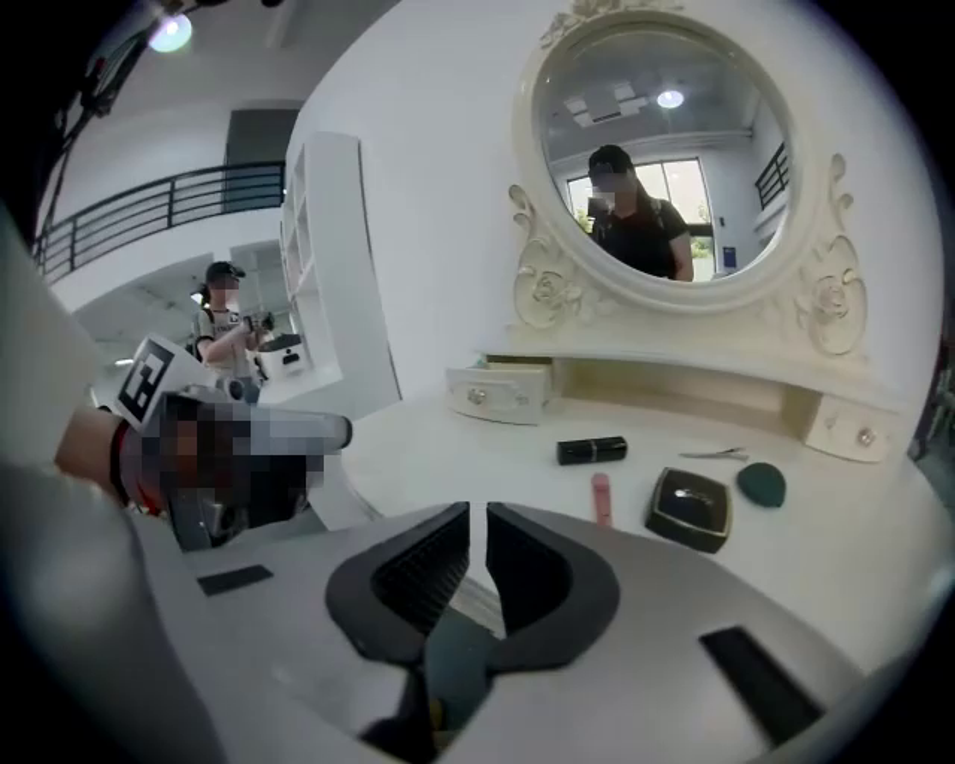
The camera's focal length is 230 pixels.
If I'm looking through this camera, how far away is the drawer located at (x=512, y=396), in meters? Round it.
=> 0.30 meters
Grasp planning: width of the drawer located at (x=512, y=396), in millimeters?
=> 75 millimeters
